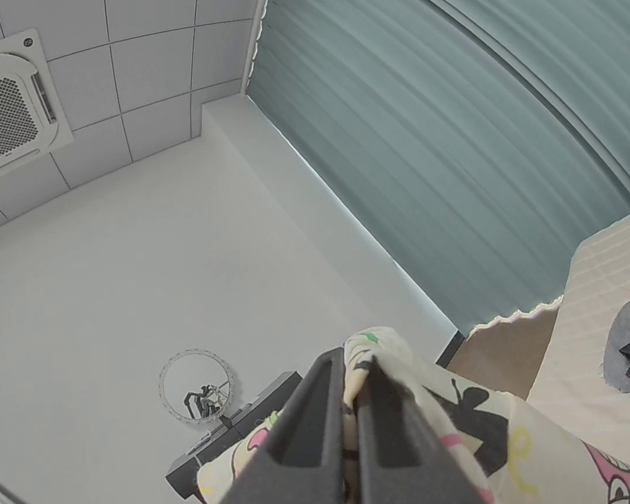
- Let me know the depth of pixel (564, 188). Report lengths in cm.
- 112.7 cm
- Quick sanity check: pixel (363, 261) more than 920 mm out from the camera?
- yep
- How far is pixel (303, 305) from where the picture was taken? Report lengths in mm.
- 2416 mm
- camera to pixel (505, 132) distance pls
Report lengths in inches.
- 47.3 in
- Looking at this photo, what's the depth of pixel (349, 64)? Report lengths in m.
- 1.630 m
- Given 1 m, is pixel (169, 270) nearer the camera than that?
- nope
